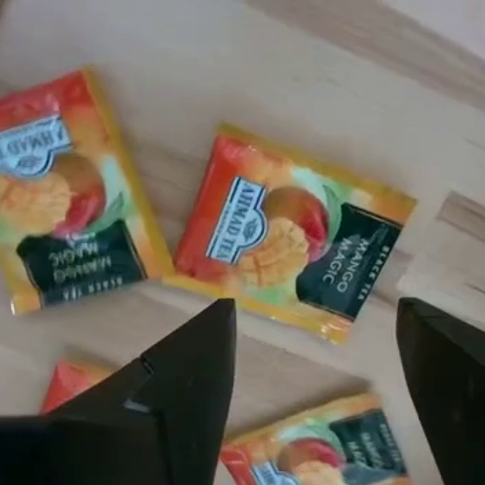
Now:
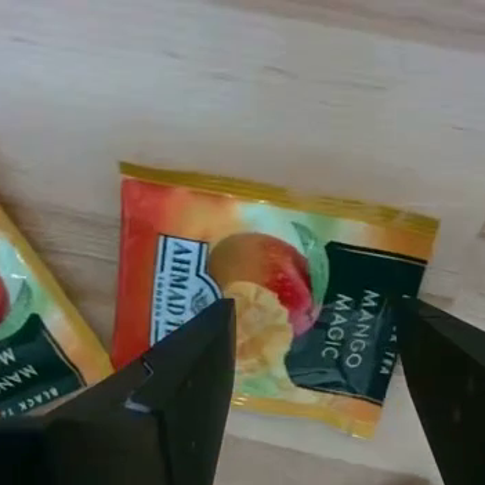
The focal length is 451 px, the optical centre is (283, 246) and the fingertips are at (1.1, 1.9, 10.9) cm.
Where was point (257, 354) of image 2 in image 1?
[279, 272]
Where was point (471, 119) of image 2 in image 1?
[446, 140]
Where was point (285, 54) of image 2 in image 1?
[342, 74]
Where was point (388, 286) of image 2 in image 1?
[375, 238]
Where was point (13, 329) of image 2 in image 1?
[102, 227]
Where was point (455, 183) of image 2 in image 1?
[429, 178]
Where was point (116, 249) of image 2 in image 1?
[197, 181]
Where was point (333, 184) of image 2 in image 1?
[352, 164]
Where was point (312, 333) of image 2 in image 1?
[320, 263]
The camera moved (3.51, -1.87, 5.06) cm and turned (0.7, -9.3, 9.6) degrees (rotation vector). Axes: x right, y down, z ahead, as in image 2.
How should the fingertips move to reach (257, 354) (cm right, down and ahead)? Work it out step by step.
In image 1: (279, 272)
Lens distortion: small
Without the rotation = (279, 272) rotated by (-0.7, 9.3, -9.6) degrees = (357, 272)
Disparity in x = 357 - 257 = 100 px
Pixels from centre = 357 - 283 = 74 px
Depth = (focal length * move right - pixels from centre * move ahead) / disparity = (451 * 3.51 - 74 * 5.06) / 100 = (1583.01 - 374.44) / 100 = 1208.57 / 100 = 12.1 cm
Right of the camera = (x - centre x) * depth / focal length = (257 - 283) * 12.1 / 451 = -0.7 cm
Down from the camera = (y - centre y) * depth / focal length = (354 - 246) * 12.1 / 451 = 2.9 cm
Offset = (right, down, depth) - fingertips = (-0.7, 2.9, 12.1) - (1.1, 1.9, 10.9) = (-1.8, 1.0, 1.2) cm
Between the fingers? maybe
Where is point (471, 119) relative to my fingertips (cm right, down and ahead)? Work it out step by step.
In image 1: (446, 140)
Lens distortion: small
Without the rotation = (446, 140) rotated by (-0.7, 9.3, -9.6) degrees = (512, 104)
Disparity in x = 512 - 471 = 41 px
Pixels from centre = 512 - 283 = 229 px
Depth = (focal length * move right - pixels from centre * move ahead) / disparity = (451 * 3.51 - 229 * 5.06) / 41 = (1583.01 - 1158.74) / 41 = 424.27 / 41 = 10.3 cm
Right of the camera = (x - centre x) * depth / focal length = (471 - 283) * 10.3 / 451 = 4.3 cm
Down from the camera = (y - centre y) * depth / focal length = (119 - 246) * 10.3 / 451 = -2.9 cm
Offset = (right, down, depth) - fingertips = (4.3, -2.9, 10.3) - (1.1, 1.9, 10.9) = (3.2, -4.8, -0.6) cm
Between the fingers? no
